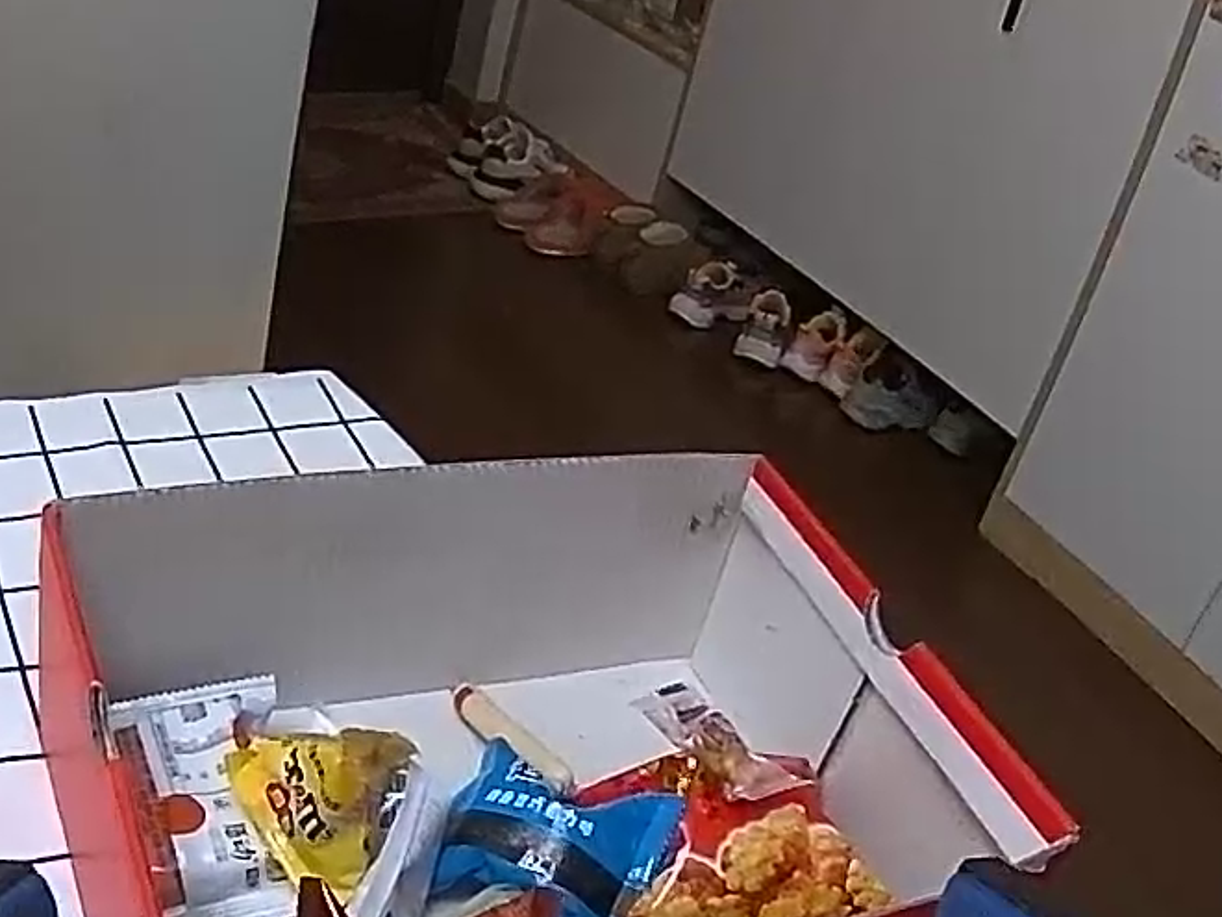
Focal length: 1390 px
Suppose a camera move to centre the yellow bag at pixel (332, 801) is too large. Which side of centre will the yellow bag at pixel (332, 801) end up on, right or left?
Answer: right
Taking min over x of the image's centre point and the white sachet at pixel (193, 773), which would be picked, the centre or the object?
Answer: the object
